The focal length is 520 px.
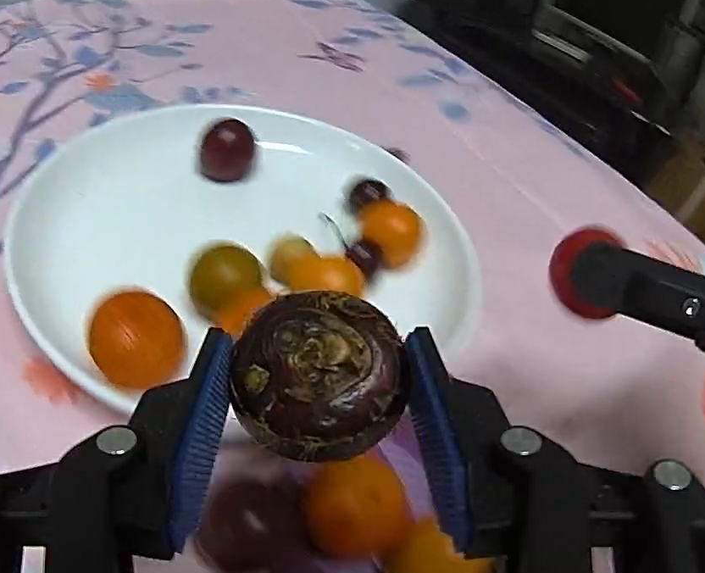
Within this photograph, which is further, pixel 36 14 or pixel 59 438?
pixel 36 14

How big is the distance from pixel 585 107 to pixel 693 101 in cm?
39.5

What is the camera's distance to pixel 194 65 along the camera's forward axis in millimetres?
445

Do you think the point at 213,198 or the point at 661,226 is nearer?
the point at 213,198

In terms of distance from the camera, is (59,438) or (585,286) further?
(59,438)

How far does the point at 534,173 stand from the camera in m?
0.43

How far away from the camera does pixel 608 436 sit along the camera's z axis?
0.856ft

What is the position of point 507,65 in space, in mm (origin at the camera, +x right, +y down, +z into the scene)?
(378, -511, 1120)

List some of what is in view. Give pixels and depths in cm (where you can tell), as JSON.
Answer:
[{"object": "white plate", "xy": [103, 199], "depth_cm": 28.7}, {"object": "TV stand", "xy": [621, 13], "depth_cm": 118.4}, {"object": "dark purple-brown water chestnut", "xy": [317, 386]}]

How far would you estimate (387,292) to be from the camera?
0.30 m

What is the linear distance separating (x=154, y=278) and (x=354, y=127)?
0.773 feet

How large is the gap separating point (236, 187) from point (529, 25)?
3.714ft

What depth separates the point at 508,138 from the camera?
461 mm

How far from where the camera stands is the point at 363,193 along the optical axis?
0.32 m

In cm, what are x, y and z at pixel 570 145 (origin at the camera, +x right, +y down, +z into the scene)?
(22.5, -13.7, 48.5)

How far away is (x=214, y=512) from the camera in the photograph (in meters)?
0.17

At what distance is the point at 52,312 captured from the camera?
0.21m

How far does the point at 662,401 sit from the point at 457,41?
1153 millimetres
